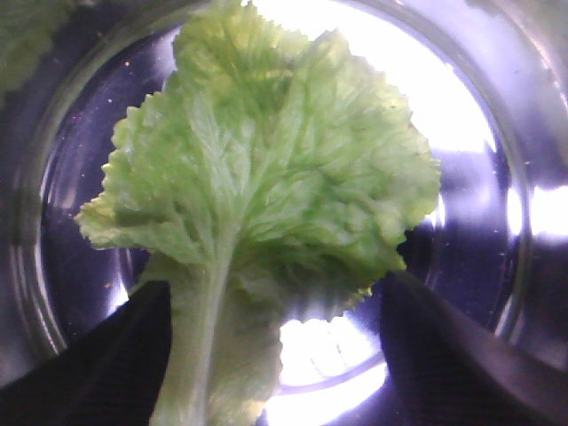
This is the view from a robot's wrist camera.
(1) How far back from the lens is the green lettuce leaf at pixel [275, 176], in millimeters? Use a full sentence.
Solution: Relative to the camera, the green lettuce leaf at pixel [275, 176] sits at a depth of 138 millimeters.
